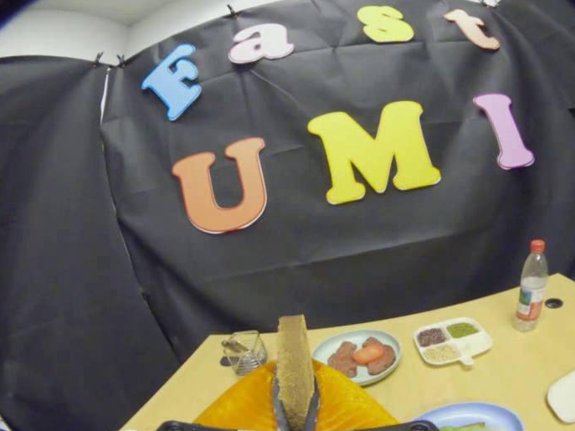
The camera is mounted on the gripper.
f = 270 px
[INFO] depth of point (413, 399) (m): 0.318
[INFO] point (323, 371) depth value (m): 0.111
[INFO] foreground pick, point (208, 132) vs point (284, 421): point (284, 421)
